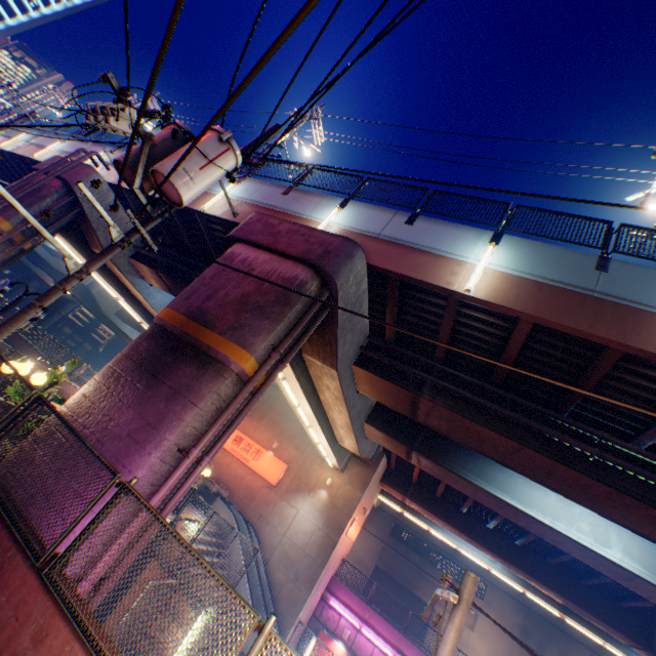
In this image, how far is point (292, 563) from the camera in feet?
63.1

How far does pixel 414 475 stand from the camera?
23.0 metres

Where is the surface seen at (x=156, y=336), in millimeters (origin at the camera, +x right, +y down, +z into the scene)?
(-4228, 215, 8078)

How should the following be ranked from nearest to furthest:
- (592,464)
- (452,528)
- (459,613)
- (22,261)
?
(459,613)
(592,464)
(452,528)
(22,261)

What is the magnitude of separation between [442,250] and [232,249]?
6068 millimetres

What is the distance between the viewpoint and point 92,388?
7418 mm

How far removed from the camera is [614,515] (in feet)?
29.8

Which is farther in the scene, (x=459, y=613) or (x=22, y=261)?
(x=22, y=261)

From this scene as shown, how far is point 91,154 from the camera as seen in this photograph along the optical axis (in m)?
15.5

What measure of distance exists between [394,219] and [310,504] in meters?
18.4

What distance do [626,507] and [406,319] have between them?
24.5ft

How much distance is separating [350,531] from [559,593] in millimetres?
12528

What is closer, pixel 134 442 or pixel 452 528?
pixel 134 442

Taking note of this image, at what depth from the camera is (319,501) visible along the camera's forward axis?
21.0m

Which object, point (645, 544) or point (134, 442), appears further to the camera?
point (645, 544)

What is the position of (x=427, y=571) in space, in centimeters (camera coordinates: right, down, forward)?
(1144, 2788, 3756)

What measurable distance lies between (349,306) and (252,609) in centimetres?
722

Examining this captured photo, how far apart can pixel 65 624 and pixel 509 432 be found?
9914 millimetres

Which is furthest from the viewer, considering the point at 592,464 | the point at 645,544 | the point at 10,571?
the point at 645,544

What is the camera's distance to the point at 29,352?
22.0 meters

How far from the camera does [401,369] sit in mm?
11094

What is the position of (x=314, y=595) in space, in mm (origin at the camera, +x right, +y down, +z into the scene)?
(-818, 15785, 19391)

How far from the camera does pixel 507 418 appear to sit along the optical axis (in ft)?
31.4
